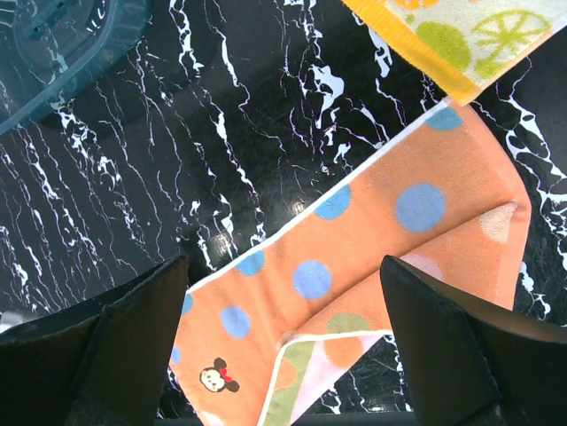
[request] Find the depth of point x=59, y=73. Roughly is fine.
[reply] 45 centimeters.
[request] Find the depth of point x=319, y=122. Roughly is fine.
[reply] 34 centimeters.
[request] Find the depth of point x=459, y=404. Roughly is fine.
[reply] 8 centimeters.
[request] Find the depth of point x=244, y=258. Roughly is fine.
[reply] 40 centimeters.
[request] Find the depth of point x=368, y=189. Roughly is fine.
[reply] 33 centimeters.
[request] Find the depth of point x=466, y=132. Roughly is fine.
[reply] 29 centimeters.
